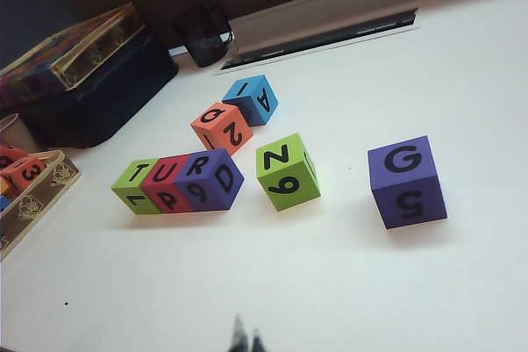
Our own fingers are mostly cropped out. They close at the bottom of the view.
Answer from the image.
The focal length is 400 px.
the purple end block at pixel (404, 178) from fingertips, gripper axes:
97 millimetres right, 73 millimetres down, 207 millimetres forward.
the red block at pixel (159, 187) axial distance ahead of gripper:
329 millimetres.
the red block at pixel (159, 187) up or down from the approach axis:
Down.
